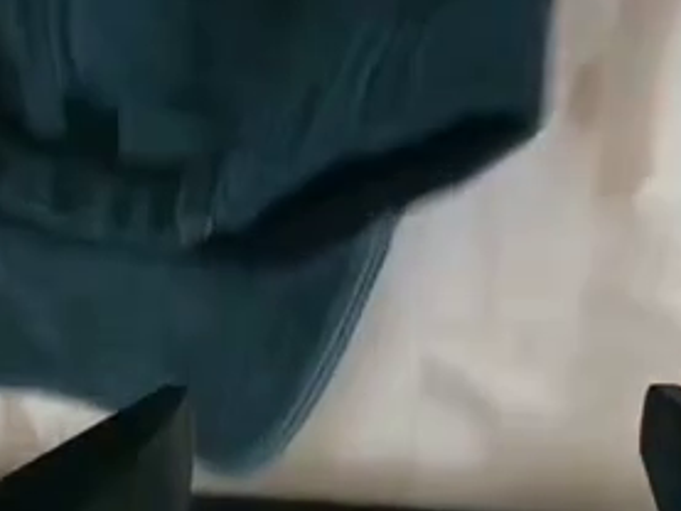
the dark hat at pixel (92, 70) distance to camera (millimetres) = 215
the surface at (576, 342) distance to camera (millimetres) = 257
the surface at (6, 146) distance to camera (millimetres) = 224
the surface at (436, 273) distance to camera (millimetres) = 249
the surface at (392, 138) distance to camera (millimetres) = 210
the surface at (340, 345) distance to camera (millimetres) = 260
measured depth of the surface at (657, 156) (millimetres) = 220
